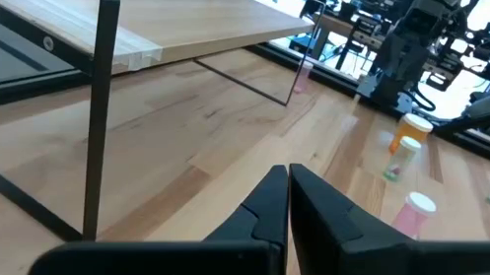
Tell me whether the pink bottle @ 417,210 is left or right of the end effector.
right
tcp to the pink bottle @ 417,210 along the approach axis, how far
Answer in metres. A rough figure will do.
0.16 m
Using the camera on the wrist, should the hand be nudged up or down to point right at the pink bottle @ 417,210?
down
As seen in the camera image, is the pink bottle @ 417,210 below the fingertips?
yes
